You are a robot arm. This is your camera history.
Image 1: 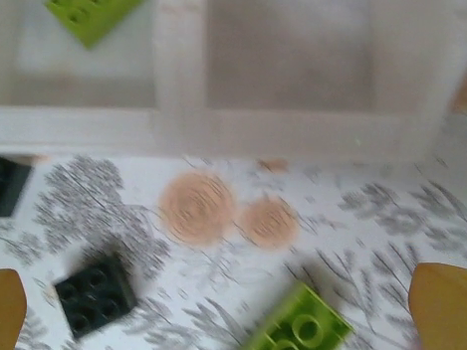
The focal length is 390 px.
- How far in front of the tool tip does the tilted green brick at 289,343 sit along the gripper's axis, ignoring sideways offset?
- 6 cm
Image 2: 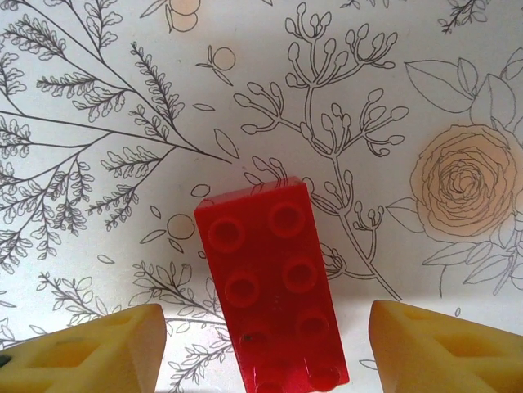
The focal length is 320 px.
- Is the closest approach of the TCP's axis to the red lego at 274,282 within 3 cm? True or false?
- true
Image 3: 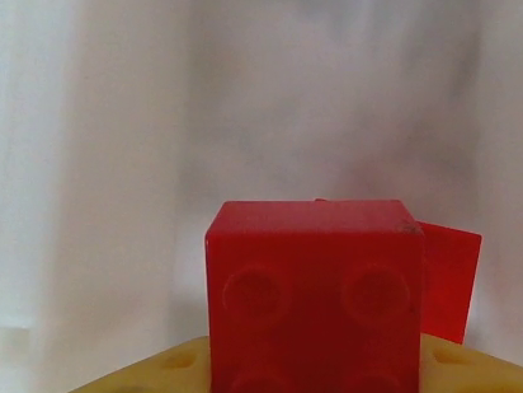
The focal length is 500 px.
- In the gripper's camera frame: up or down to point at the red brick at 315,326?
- up
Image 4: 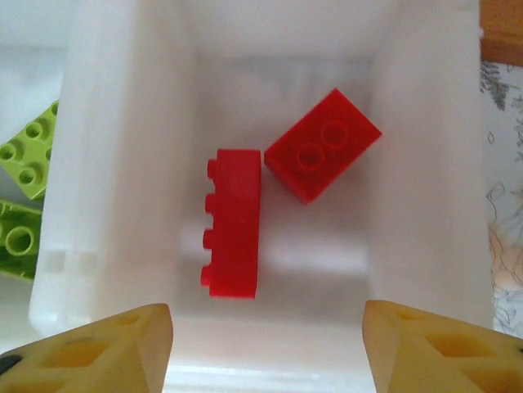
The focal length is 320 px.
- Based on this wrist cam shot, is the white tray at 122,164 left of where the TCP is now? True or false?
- true
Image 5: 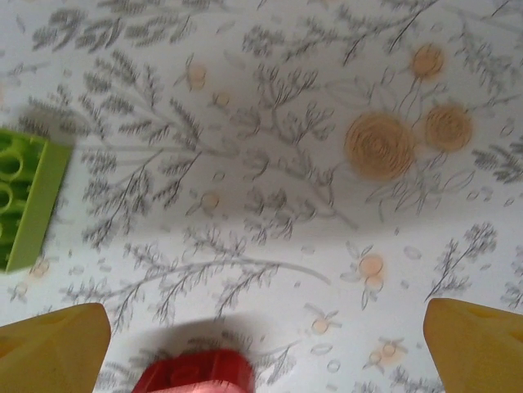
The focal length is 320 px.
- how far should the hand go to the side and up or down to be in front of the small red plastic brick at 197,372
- left: 3 cm, down: 7 cm
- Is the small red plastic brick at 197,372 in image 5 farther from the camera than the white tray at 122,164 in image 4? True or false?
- true
